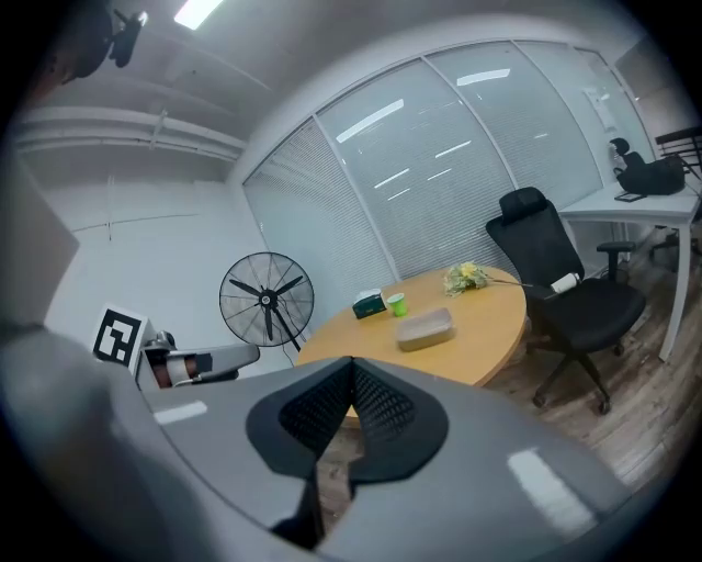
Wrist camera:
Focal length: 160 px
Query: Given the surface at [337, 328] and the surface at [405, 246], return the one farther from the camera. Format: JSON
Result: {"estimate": "surface at [405, 246]"}
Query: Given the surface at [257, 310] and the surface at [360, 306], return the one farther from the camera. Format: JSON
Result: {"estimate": "surface at [257, 310]"}
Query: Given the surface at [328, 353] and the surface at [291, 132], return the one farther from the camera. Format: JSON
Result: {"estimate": "surface at [291, 132]"}
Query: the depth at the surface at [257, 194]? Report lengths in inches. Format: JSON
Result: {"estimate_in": 59.0}
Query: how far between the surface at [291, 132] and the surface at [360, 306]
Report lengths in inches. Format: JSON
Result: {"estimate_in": 64.9}
